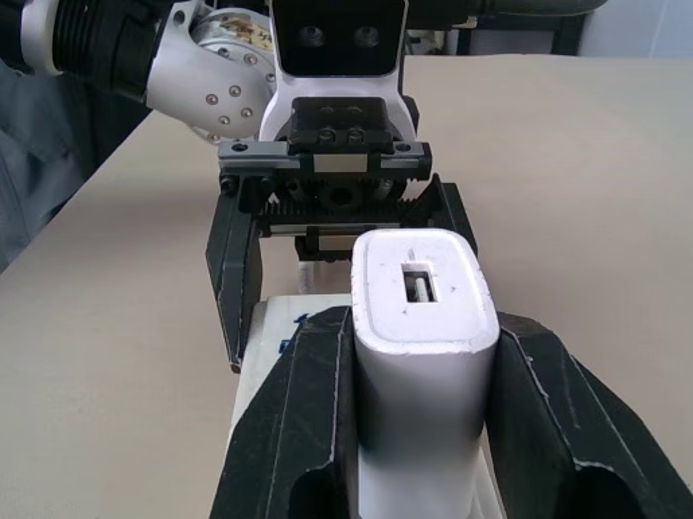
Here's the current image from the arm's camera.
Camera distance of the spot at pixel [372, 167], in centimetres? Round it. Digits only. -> 18
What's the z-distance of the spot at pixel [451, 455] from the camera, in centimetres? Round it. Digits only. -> 9
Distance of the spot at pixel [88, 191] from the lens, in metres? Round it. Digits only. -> 0.32
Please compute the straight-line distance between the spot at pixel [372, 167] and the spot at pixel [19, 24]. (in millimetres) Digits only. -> 161
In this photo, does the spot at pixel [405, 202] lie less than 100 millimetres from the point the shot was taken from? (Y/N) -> N
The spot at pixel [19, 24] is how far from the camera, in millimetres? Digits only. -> 221
